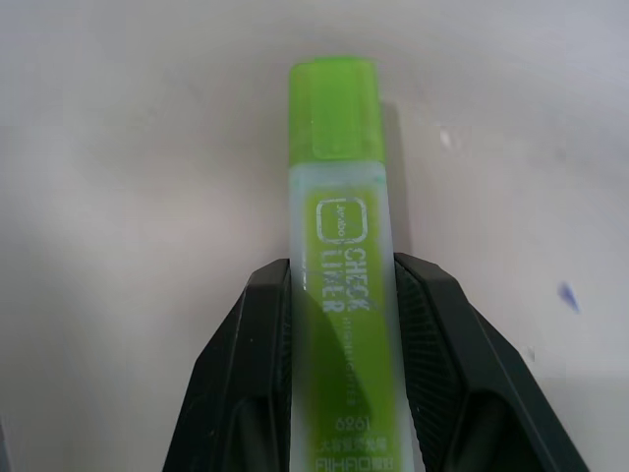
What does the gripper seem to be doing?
It seems to be grasping a green highlighter from a pale surface.

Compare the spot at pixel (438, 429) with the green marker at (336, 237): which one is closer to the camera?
The spot at pixel (438, 429).

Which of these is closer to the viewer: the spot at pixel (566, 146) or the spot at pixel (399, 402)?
The spot at pixel (399, 402).

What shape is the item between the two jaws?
It is long and narrow, like a flat-sided stick.

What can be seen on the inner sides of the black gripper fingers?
They have fine ridges on them.

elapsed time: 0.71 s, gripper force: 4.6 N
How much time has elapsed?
0.71 s

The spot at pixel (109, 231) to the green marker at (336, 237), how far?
0.064 m.

